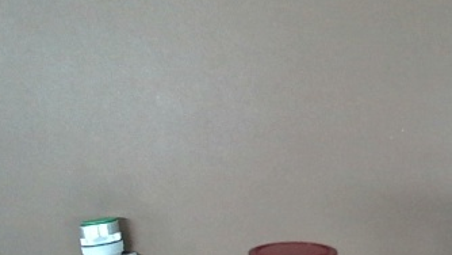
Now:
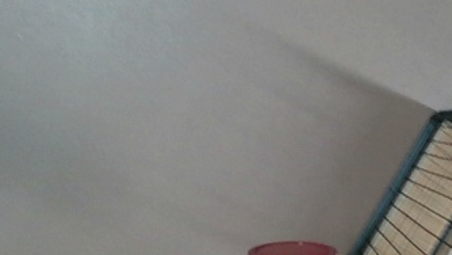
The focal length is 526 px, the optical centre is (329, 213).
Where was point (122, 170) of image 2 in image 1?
out of view
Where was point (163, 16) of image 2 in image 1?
[382, 186]
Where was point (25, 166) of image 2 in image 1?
out of view
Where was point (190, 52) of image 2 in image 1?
[420, 211]
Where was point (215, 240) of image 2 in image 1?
out of view
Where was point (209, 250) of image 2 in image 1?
out of view
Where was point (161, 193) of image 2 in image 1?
out of view
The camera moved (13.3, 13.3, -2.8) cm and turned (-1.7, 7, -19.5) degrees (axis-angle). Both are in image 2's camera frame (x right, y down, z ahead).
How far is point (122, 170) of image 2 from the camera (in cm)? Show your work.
Match in image 1: out of view, so can't triangulate
Depth by eye ≈ 43.9 cm
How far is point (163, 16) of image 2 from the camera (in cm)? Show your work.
Match in image 1: (382, 186)
Lens distortion: small
Without the rotation = (382, 186) rotated by (1.7, -7, 19.5) degrees = (327, 179)
Parallax in x = 327 - 163 = 164 px
Pixels from centre = 327 - 329 = -2 px
Depth = (focal length · move right - pixels from centre · move ahead) / parallax = (526 · 13.3 - (-2) · (-2.8)) / 164 = (6995.8 - 5.6) / 164 = 6990.2 / 164 = 42.6 cm
